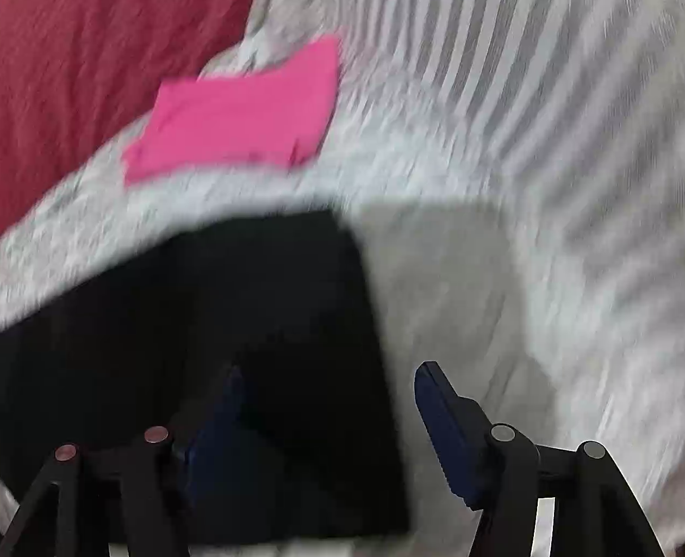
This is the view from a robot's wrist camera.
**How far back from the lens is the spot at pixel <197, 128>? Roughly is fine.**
38 cm

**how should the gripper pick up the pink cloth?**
pinch an edge and lift gently

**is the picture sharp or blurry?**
a bit blurry

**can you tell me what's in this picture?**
a gripper is held over a bed-like surface with black, grey and pink pieces of fabric on it, next to some red fabric and striped bedding.

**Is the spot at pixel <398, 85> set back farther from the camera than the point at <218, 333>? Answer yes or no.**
yes

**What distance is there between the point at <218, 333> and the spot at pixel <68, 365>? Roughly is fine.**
19 cm

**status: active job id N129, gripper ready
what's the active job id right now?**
the active job id is N129.

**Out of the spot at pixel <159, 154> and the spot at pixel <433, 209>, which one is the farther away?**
the spot at pixel <159, 154>

